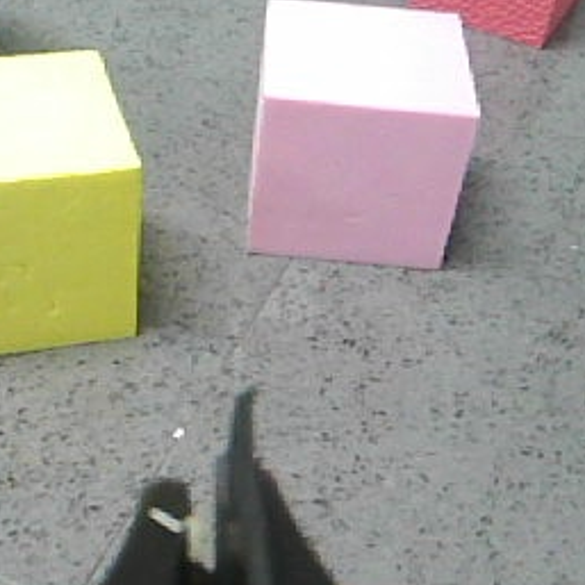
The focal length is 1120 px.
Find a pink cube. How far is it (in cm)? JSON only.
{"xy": [367, 94], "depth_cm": 32.4}
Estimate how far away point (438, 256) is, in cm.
35.5
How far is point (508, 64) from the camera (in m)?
0.462
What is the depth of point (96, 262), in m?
0.304
